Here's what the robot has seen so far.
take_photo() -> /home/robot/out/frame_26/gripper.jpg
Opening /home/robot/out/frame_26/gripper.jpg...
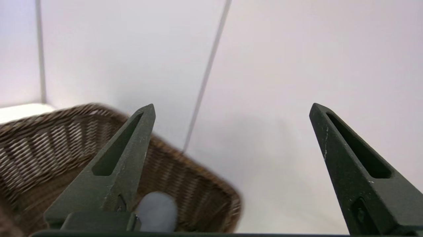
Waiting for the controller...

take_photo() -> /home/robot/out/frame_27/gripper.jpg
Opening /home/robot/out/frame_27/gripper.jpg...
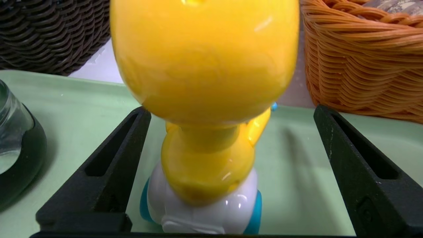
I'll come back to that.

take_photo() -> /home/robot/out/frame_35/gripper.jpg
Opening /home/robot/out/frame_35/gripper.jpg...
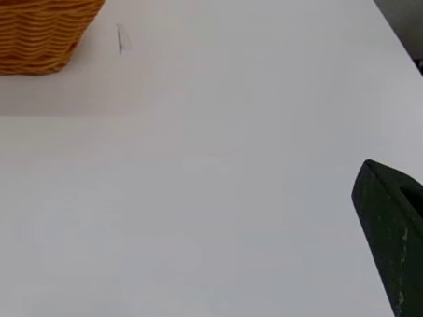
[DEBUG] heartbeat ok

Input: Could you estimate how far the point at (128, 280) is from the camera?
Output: Approximately 0.312 meters.
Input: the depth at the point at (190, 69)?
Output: Approximately 0.450 meters.
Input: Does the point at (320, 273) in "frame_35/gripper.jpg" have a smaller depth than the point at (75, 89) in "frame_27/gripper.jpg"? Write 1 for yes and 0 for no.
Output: 0
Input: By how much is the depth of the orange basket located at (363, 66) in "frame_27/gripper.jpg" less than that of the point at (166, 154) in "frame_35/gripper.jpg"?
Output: 0.276 meters.
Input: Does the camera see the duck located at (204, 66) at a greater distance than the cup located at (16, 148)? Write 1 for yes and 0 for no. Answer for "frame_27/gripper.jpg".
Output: 0
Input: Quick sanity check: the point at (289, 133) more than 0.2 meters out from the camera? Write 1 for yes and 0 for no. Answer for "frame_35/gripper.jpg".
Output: 1
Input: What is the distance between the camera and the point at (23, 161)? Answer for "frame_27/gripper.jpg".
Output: Approximately 0.121 meters.
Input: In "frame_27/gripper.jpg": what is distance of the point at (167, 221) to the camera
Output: Approximately 0.091 meters.
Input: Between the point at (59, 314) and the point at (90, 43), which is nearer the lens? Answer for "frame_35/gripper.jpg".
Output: The point at (59, 314).
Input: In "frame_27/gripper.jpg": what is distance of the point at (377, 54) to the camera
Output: Approximately 0.097 meters.
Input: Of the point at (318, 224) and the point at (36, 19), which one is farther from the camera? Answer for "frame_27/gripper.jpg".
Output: The point at (36, 19).
